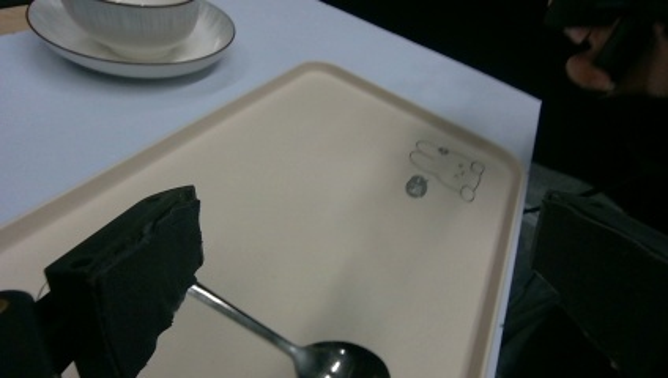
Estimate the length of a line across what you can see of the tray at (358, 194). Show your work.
Real size ≈ 29.4 cm
Edge pixels: (116, 165), (510, 253)
Apparent size = sqrt((510 - 116)^2 + (253 - 165)^2) = 404 px
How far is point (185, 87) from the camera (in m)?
0.332
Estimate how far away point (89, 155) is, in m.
0.249
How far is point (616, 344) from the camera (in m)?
0.066
